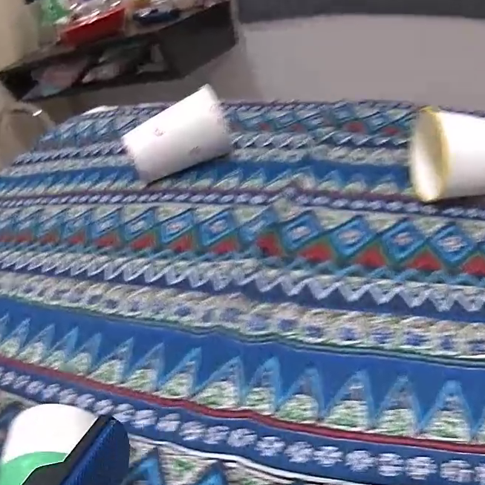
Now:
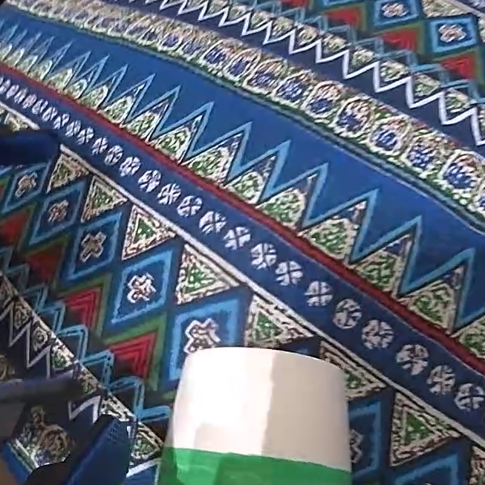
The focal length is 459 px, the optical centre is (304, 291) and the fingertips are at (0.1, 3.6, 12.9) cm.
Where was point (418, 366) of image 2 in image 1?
[173, 427]
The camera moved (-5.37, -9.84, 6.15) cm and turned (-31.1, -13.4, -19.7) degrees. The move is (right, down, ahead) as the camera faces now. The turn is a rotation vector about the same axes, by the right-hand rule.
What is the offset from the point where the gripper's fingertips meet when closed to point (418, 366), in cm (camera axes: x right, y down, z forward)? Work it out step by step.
Match in image 1: (173, 427)
Lens distortion: noticeable, but triangulation still works here
Without the rotation = (173, 427) rotated by (31.1, 13.4, 19.7) degrees = (290, 142)
Disparity in y = 142 - 366 = -224 px
Pixels from centre = 142 - 291 = -149 px
Depth = (focal length * move down - pixels from centre * move ahead) / disparity = (459 * (-9.84) - (-149) * 6.15) / (-224) = (-4516.56 - (-916.35)) / (-224) = -3600.21 / (-224) = 16.1 cm
Right of the camera = (x - centre x) * depth / focal length = (418 - 304) * 16.1 / 459 = 4.0 cm
Down from the camera = (y - centre y) * depth / focal length = (366 - 291) * 16.1 / 459 = 2.6 cm
Offset = (right, down, depth) - fingertips = (4.0, 2.6, 16.1) - (0.1, 3.6, 12.9) = (3.9, -1.0, 3.2) cm
Would the fingertips close on that exact spot? no
